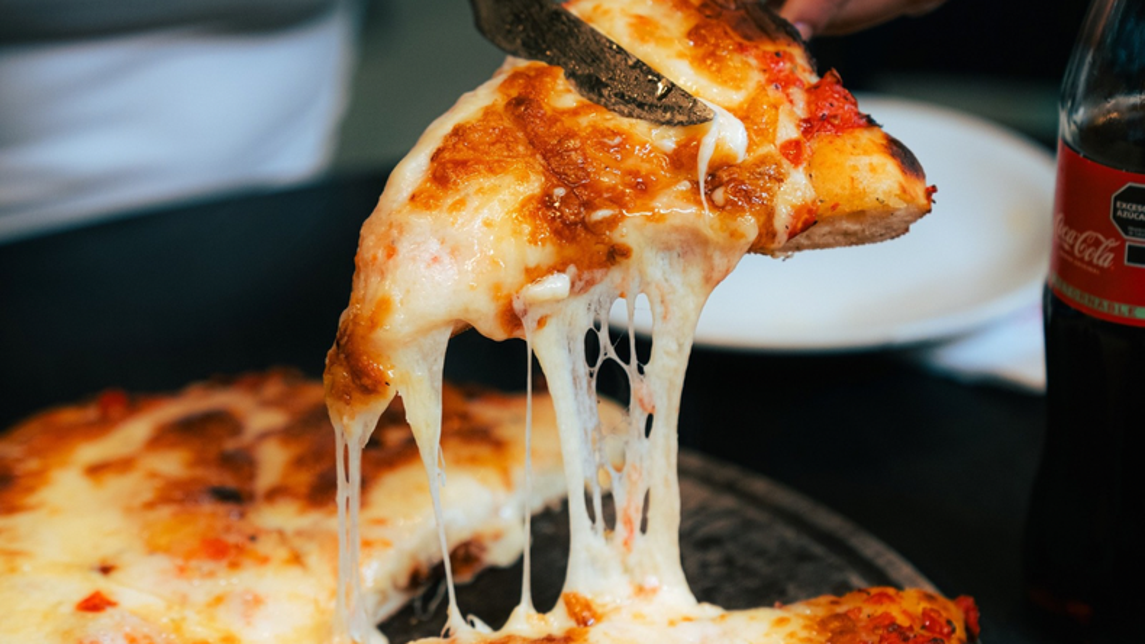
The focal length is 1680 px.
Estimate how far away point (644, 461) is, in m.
0.60
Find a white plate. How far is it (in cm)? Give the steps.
Position in the image: (903, 270)
Edges: (642, 331), (1051, 174)
Span in the image = sqrt((1051 - 642)^2 + (331 - 174)^2) = 438 px
Actual span ≈ 22.0 cm
Distance = focal length * actual span / span in the image = 1680 * 22.0 / 438 = 84.4 cm
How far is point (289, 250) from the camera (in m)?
0.89
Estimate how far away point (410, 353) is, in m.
0.56
